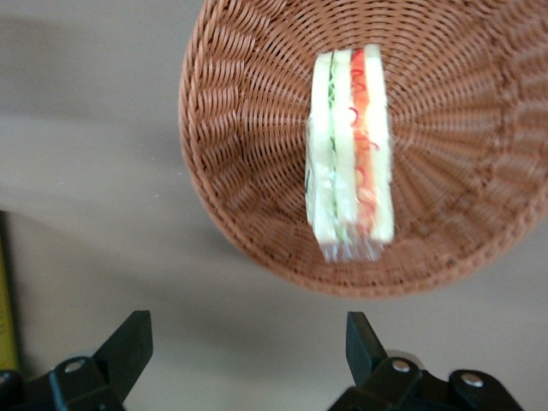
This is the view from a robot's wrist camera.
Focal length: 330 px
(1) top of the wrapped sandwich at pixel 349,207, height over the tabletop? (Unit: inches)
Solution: 4.7
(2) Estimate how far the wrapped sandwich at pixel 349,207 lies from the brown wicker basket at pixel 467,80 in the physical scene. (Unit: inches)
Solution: 6.2
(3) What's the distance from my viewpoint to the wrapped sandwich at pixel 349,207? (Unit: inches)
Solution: 8.0
